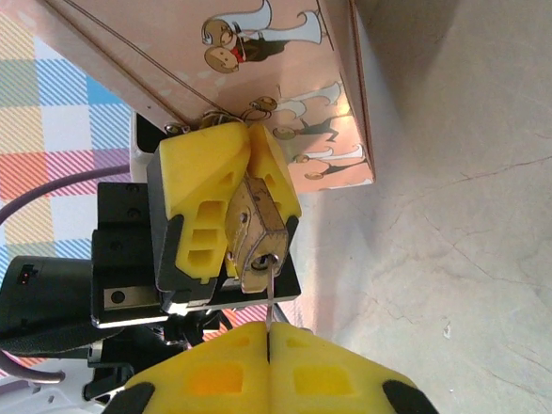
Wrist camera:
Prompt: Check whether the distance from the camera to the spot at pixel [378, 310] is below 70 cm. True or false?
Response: true

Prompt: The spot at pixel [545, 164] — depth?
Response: about 15.1 cm

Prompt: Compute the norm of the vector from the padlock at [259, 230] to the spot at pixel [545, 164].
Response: about 12.2 cm

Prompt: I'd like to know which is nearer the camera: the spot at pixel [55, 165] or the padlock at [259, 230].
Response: the padlock at [259, 230]

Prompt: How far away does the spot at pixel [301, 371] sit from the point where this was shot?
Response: about 7.1 cm

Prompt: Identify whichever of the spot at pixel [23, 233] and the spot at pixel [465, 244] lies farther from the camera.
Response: the spot at pixel [23, 233]

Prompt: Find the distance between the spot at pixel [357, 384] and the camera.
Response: about 6.4 cm

